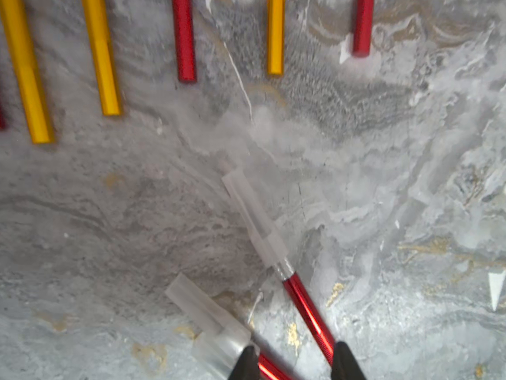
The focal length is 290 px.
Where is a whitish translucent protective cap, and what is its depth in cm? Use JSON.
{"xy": [264, 233], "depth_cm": 13.1}
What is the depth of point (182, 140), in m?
0.12
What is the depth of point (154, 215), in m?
0.12
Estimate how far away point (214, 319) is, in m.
0.13
